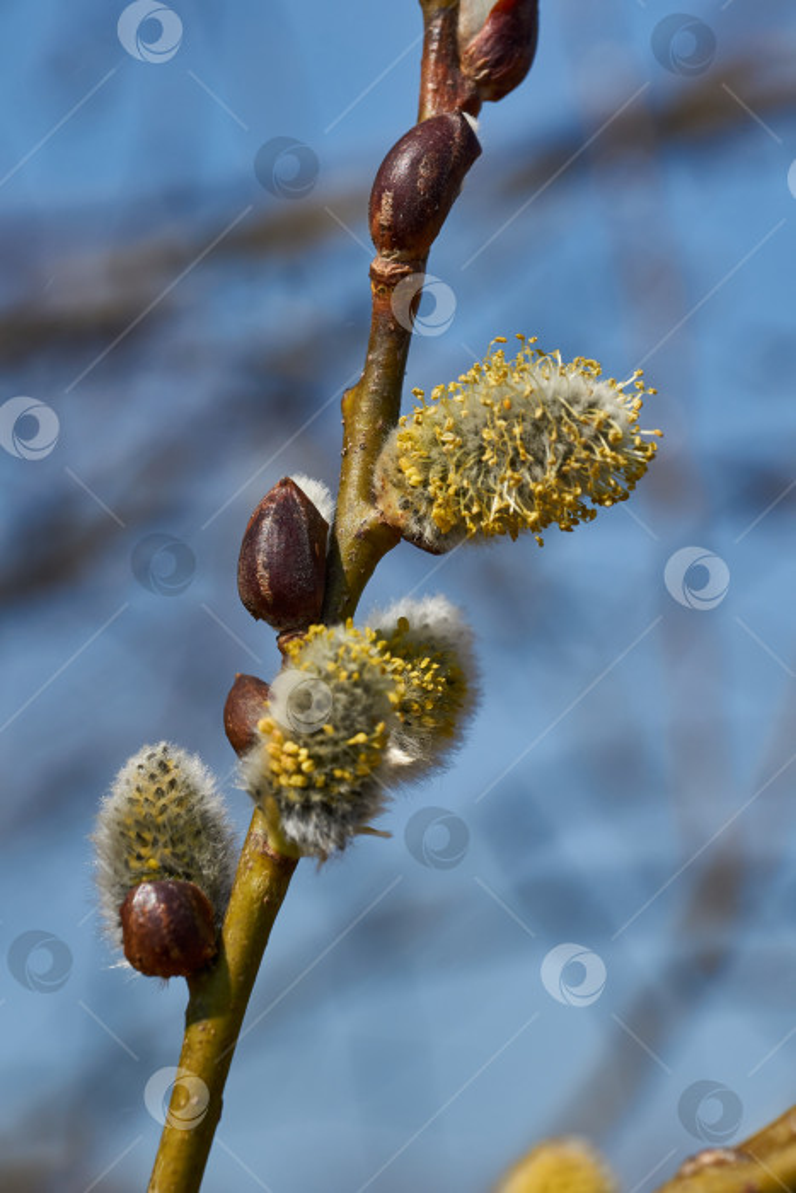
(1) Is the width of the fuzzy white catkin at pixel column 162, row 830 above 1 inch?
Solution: No
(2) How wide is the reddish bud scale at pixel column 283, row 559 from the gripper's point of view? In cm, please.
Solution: 0.7 centimetres
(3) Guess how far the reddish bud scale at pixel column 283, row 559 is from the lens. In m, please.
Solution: 0.183 metres
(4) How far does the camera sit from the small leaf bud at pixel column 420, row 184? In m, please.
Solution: 0.186 metres
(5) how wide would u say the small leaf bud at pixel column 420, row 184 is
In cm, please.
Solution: 0.7 centimetres
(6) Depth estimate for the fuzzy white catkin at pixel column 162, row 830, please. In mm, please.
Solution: 188 millimetres
